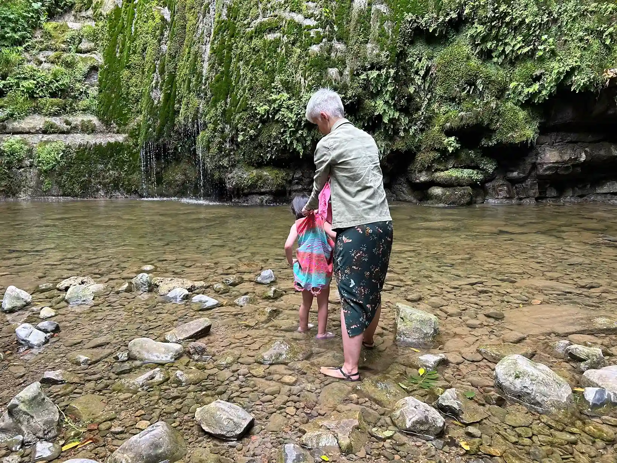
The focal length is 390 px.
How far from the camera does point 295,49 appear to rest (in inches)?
479

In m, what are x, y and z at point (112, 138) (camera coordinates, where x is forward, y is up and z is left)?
(15.11, 3.59, 7.53)

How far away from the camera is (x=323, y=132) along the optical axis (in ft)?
8.80

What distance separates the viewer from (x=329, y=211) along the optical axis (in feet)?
9.13

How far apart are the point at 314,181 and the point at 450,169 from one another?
31.5 ft

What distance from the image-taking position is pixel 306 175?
12.3 m

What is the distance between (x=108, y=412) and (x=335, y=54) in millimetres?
11767

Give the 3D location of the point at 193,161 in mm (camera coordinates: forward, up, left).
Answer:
(13609, 2407, 3986)

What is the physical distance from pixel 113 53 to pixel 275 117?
33.2 feet

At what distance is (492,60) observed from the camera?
1126cm

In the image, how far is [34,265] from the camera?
514 cm

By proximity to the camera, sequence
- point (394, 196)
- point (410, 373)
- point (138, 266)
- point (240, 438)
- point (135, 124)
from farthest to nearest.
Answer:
point (135, 124) > point (394, 196) > point (138, 266) > point (410, 373) > point (240, 438)

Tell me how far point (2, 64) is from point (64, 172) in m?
5.90

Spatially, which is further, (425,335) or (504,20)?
(504,20)

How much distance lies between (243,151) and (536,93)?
840cm

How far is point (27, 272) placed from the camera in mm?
4859

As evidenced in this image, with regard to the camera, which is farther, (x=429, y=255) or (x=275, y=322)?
(x=429, y=255)

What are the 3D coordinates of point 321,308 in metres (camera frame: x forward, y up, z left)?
(3.17, -0.62, -0.11)

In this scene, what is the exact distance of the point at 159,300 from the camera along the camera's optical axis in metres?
3.96

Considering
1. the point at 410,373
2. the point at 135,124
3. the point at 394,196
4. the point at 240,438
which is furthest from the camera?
the point at 135,124

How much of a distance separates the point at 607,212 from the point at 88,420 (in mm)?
10864

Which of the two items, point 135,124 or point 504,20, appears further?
point 135,124

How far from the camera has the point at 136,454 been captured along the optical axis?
184 cm
